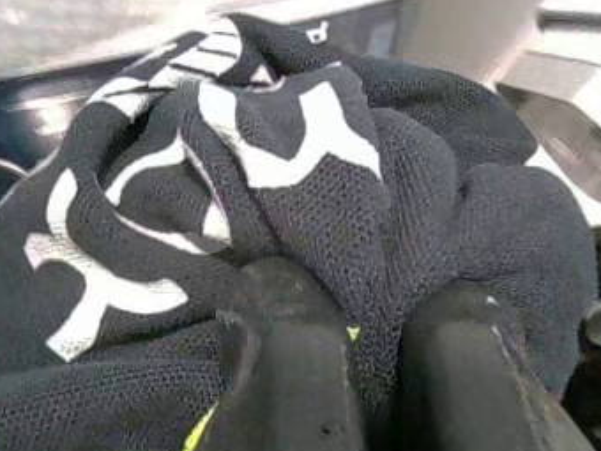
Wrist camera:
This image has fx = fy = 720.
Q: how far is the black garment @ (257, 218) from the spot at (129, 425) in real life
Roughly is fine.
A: Roughly 0.03 m in a straight line.
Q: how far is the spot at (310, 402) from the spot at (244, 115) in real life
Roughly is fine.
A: Roughly 0.05 m in a straight line.
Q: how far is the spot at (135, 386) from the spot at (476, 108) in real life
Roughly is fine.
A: Roughly 0.07 m in a straight line.
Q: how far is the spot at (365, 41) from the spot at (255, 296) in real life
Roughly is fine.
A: Roughly 0.27 m in a straight line.
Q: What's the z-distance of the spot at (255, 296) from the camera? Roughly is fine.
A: Roughly 0.09 m.
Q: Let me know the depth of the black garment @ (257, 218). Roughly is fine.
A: It's about 0.10 m away.
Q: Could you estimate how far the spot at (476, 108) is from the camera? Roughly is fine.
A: I'd say 0.12 m.
